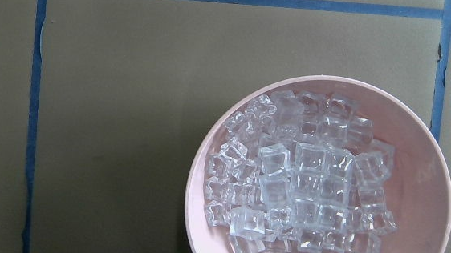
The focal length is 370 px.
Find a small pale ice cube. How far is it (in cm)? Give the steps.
Location: (243, 246)
Endpoints: (232, 248), (258, 239)
Span in pixels = √((258 - 232)² + (248 - 239)²) = 28 px
Actual span ≈ 2.4 cm
Distance from the camera = focal length · actual span / span in pixels = 370 · 2.4 / 28 = 31.7 cm
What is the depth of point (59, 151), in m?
0.381
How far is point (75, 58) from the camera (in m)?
0.376
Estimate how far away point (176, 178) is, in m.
0.380
